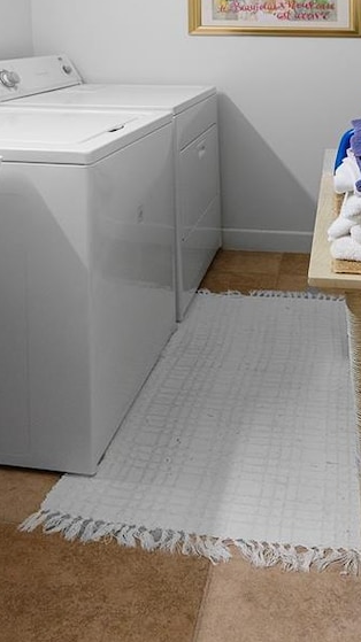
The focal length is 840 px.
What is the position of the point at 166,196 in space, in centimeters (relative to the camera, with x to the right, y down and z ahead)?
(-5, -42, 293)

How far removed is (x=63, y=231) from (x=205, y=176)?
69.4 inches

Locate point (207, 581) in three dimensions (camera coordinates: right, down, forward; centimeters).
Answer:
(6, 54, 169)

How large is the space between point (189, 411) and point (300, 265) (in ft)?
5.67

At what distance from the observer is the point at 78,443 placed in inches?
84.0

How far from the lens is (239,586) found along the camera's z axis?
1.67 metres

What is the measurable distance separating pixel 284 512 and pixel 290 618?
399 mm

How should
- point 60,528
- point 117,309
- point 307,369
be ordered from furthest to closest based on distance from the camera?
point 307,369 > point 117,309 > point 60,528

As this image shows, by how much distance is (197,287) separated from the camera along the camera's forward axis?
3.66 meters

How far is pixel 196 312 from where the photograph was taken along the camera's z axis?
133 inches

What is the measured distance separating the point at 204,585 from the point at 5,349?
820 millimetres

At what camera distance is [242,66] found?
4.07m

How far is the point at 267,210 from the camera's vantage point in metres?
4.24

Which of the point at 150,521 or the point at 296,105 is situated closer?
the point at 150,521

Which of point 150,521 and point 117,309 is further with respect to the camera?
point 117,309

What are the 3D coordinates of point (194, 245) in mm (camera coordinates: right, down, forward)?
(62, -313, 3542)

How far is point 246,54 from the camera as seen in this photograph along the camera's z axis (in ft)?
13.3

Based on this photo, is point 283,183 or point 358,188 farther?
point 283,183

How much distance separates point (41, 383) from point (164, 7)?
2.56 m

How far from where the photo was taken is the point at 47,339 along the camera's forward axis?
211 cm

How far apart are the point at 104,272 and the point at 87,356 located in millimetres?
229

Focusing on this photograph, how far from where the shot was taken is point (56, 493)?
206 centimetres

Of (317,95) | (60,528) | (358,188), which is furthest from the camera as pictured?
(317,95)
